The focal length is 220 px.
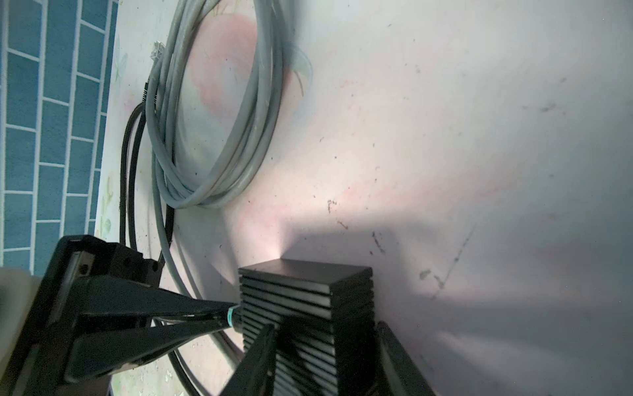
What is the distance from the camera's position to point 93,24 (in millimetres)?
450

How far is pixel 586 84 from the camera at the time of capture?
0.064 metres

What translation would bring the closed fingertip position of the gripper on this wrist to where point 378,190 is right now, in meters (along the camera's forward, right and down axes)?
(0.006, 0.027, -0.057)

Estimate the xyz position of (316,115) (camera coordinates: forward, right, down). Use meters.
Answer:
(0.122, -0.003, -0.047)

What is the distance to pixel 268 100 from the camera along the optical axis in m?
0.132

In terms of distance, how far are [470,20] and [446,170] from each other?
0.051 meters

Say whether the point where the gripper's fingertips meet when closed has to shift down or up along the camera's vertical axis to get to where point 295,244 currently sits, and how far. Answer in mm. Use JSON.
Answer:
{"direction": "up", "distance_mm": 30}

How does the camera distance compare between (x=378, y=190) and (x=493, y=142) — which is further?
(x=378, y=190)

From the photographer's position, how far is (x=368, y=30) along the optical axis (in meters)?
0.105

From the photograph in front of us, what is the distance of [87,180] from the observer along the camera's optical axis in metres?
0.530

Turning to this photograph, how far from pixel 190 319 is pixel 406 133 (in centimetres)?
15.3

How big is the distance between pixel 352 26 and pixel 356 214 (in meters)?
0.087

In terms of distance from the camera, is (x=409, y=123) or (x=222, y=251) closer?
(x=409, y=123)

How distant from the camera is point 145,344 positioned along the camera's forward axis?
0.119 m

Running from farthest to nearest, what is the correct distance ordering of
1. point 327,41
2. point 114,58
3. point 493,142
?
point 114,58, point 327,41, point 493,142

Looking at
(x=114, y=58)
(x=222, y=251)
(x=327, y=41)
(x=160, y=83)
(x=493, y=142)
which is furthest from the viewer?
(x=114, y=58)

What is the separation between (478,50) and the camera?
8.0 cm

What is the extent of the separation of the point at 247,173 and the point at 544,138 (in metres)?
0.145

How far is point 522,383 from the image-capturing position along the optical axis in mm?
71

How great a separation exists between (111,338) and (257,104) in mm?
138

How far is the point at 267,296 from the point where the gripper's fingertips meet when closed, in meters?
0.027

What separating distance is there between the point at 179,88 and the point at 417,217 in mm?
268

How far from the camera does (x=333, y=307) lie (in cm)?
7.9

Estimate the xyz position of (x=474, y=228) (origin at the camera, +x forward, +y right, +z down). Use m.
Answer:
(0.079, 0.054, 0.007)

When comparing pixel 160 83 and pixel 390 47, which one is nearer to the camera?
pixel 390 47

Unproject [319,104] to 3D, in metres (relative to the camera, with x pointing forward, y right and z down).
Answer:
(0.121, -0.001, -0.052)

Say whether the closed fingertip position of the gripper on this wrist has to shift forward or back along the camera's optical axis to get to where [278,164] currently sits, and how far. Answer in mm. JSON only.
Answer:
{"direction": "forward", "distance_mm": 45}
